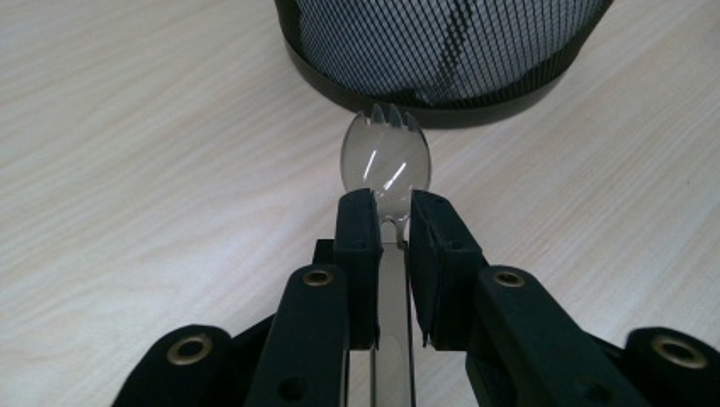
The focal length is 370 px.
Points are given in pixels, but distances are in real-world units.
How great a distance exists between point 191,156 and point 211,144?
0.040 feet

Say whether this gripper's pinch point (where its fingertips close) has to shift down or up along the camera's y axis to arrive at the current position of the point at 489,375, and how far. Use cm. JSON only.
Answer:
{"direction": "down", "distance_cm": 2.5}

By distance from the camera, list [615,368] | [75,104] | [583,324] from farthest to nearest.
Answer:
1. [75,104]
2. [583,324]
3. [615,368]

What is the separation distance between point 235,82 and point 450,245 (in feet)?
0.629

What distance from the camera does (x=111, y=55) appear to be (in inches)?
9.36

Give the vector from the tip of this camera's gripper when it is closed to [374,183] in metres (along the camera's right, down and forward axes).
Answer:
(-0.005, -0.014, 0.003)

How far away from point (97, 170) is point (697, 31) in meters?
0.378

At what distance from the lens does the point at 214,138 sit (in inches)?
7.89

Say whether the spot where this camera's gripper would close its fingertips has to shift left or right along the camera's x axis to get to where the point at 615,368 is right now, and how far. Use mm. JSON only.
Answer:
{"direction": "right", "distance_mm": 26}

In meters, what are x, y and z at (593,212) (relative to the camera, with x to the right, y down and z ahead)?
(0.111, 0.004, 0.174)

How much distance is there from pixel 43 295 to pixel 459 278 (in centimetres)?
17.6

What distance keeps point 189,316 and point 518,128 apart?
0.188 meters

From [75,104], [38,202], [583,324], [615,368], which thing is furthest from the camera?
[75,104]

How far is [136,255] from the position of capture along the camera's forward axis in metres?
0.165

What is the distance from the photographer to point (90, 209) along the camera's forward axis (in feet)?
0.583

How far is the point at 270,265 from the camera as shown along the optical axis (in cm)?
16.2

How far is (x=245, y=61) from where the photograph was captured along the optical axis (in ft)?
0.764

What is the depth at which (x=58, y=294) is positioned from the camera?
0.513ft

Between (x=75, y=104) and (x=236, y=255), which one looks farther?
(x=75, y=104)

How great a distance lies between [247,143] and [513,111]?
0.490 feet

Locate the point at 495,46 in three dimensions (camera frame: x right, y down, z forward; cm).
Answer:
(5.9, -6.9, 16.0)

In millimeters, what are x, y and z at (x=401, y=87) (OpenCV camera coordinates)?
(21, -58, 184)

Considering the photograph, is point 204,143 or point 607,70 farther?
point 607,70

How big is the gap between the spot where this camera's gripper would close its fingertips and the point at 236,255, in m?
0.084

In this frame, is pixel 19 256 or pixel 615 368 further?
pixel 19 256

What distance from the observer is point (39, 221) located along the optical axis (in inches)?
6.87

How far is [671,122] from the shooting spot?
20.4 centimetres
